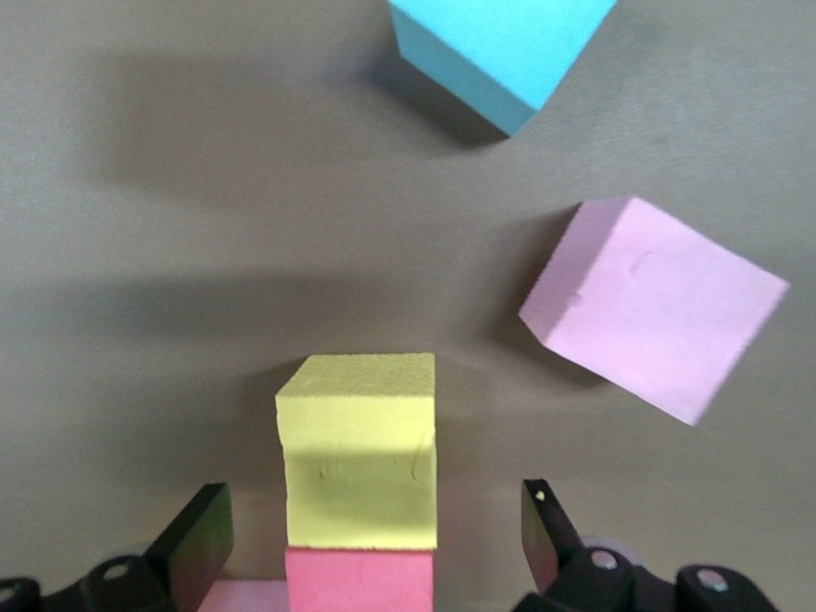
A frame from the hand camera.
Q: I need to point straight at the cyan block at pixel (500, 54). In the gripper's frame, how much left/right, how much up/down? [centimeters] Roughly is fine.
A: right: 4 centimeters, up: 14 centimeters
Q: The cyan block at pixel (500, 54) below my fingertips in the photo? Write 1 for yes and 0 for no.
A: 0
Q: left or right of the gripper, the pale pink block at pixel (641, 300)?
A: right
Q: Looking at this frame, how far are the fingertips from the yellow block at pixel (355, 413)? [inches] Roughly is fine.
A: approx. 1 inch
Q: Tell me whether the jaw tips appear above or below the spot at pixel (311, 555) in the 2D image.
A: above
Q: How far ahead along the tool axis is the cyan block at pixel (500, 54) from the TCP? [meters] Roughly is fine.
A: approx. 0.01 meters
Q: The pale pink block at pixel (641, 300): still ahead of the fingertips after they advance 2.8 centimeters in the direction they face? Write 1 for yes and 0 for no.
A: 0
